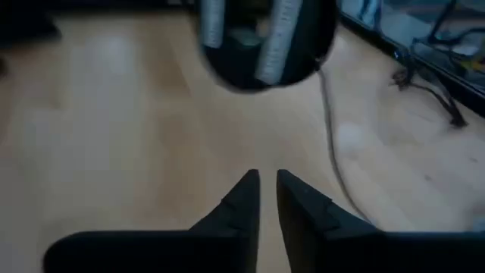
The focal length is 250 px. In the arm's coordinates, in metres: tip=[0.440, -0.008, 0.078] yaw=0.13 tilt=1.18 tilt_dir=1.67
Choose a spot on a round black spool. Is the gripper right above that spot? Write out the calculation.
Round black spool: at (233, 59)
Going straight down, the gripper lands at: (249, 253)
Error right in the image ≈ -0.018 m
Error up in the image ≈ 0.052 m
Image right, in the arm's axes = (cos(yaw), sin(yaw)) = (cos(0.13), sin(0.13)) = (0.992, 0.130)
Image up, in the arm's axes = (-sin(yaw), cos(yaw)) = (-0.130, 0.992)
Move = error right * image right + error up * image up = -0.018 * (0.992, 0.130) + 0.052 * (-0.130, 0.992) = (-0.025, 0.049) m
New position = tip + move = (0.440, -0.008) + (-0.025, 0.049) = (0.415, 0.041) m
Length of the move = sqrt((-0.025)^2 + 0.049^2) = 0.055 m
Lined up (within 0.02 m)? 0.055 >= 0.02, so no
